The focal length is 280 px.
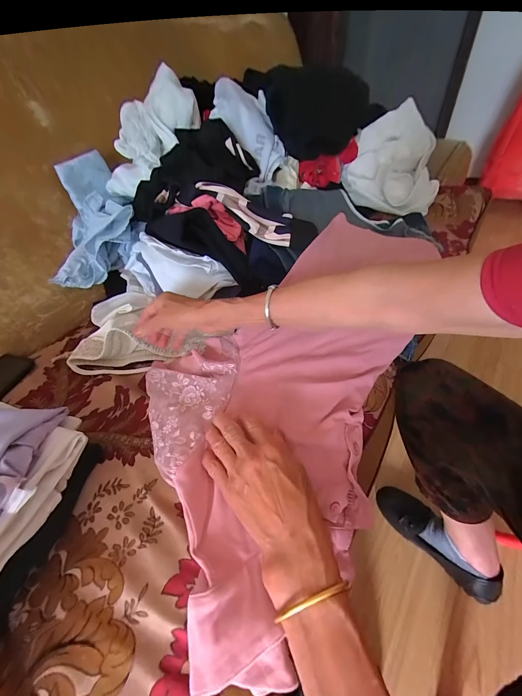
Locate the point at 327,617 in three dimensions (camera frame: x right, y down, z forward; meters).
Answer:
(0.045, 0.182, 0.186)

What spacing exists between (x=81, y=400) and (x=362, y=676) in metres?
0.432

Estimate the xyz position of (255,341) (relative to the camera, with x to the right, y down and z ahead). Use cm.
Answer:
(-0.8, -1.0, 40.4)

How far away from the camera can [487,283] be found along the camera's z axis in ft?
0.698

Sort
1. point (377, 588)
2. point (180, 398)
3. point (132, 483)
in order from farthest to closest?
point (377, 588)
point (180, 398)
point (132, 483)

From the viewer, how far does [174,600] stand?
23.8cm

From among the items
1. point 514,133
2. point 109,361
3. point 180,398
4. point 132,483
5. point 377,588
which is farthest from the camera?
point 514,133

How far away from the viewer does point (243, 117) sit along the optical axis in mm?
540

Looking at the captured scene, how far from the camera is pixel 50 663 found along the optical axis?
0.705 ft

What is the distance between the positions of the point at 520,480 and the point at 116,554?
1.619 ft

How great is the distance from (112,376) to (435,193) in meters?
0.759

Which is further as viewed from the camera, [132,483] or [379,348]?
[379,348]

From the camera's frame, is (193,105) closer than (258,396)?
No

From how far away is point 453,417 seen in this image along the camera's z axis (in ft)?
1.298

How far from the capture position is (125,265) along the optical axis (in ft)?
1.925

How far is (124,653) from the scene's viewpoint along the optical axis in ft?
0.712

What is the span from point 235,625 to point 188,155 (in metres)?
0.651

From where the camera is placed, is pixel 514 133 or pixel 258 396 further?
pixel 514 133

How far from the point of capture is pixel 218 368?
0.393 meters

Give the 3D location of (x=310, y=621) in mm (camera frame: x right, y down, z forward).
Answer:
(34, 189, 190)

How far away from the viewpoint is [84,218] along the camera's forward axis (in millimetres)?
554

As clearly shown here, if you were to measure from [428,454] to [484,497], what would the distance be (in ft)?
0.276

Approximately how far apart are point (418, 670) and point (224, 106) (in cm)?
109.7
